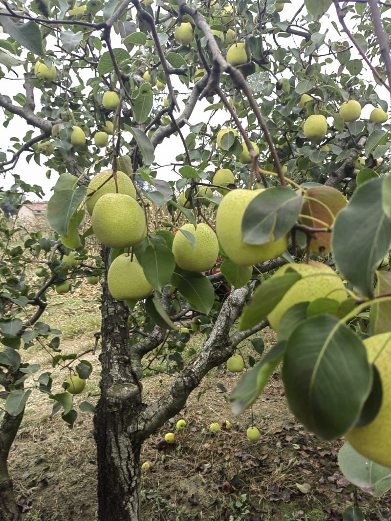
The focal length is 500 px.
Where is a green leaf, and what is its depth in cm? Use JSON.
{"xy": [326, 376], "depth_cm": 39.1}
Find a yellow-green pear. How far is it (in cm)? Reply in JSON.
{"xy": [234, 232], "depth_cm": 53.7}
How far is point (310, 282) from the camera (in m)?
0.492
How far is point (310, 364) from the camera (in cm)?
39.8
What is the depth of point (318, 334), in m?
0.404
